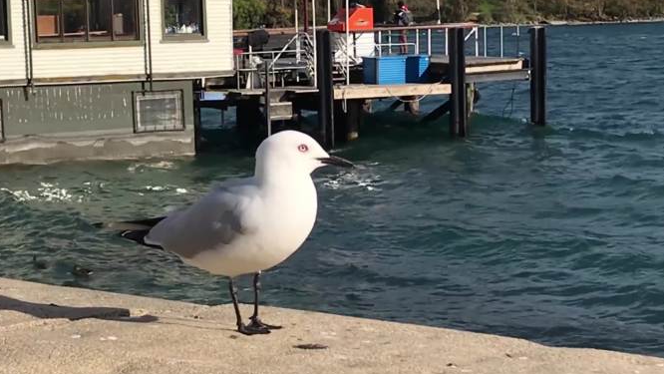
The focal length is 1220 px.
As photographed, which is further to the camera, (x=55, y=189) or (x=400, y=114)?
(x=400, y=114)

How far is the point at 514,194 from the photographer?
22619 mm

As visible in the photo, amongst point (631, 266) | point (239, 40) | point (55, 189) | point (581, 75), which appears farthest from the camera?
point (581, 75)

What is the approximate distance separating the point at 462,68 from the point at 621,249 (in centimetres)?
1152

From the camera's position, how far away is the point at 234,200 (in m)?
7.38

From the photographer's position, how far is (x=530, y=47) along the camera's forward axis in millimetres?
30591

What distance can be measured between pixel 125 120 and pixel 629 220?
10.9 m

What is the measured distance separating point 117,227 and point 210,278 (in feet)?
19.4

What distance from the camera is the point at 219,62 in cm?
2610

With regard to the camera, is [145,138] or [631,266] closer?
[631,266]

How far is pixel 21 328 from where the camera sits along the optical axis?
25.3 ft

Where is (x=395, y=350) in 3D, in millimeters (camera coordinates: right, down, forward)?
(393, 1015, 7548)

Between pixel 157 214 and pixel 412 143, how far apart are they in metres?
10.8

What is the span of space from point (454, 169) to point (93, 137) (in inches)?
298

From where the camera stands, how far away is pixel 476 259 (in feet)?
54.2

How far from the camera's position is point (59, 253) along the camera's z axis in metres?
16.3

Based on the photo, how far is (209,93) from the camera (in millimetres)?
27524

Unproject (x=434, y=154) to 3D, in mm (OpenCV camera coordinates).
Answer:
(2317, -746, 27576)

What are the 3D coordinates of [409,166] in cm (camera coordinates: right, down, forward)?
(167, -45, 2626)

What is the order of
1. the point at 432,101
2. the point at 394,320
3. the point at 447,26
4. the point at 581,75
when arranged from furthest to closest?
the point at 581,75, the point at 432,101, the point at 447,26, the point at 394,320

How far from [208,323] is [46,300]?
1.47 m

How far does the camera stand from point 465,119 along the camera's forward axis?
29.4m

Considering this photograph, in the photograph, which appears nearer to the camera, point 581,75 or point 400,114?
point 400,114
